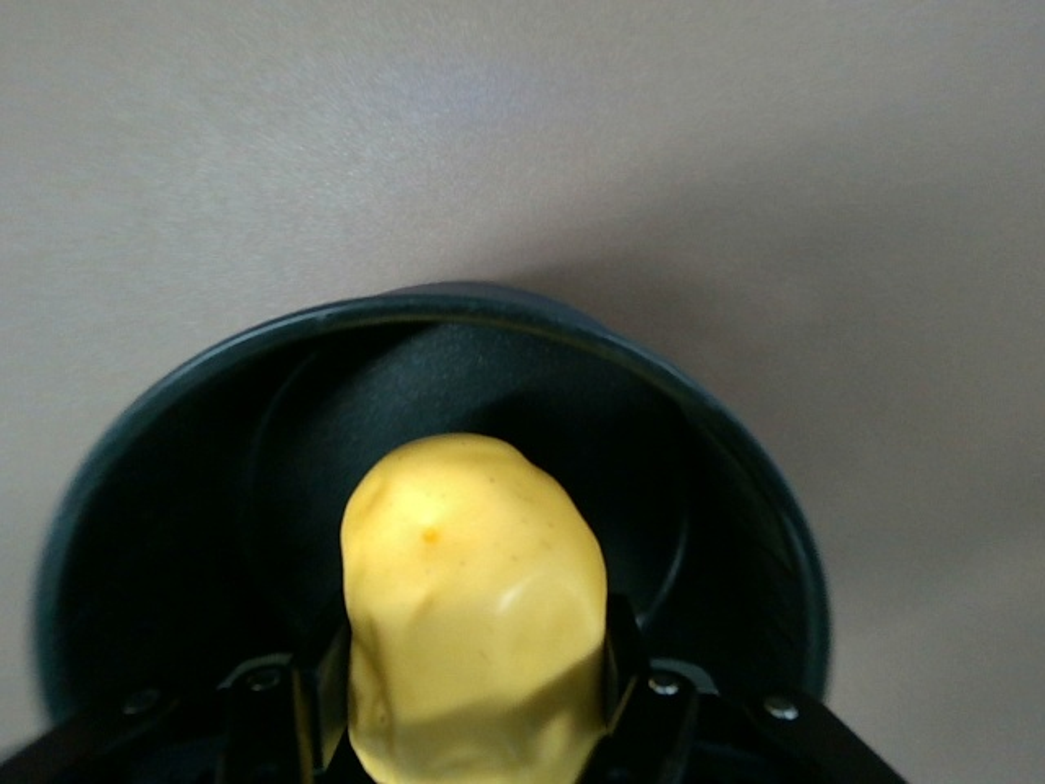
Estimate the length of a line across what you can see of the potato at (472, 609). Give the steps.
Physical size ≈ 5.3 cm
Edges: (346, 609), (604, 609)
Size in the image = 604 − 346 = 258 px
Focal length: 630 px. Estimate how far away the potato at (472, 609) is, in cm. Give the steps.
Distance from the camera = focal length × physical size / size in the image = 630 × 5.3 / 258 = 12.9 cm
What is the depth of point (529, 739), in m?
0.124
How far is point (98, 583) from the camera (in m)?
0.143
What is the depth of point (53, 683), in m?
0.133
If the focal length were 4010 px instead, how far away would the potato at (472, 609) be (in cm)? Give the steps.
Distance from the camera = focal length × physical size / size in the image = 4010 × 5.3 / 258 = 82.4 cm
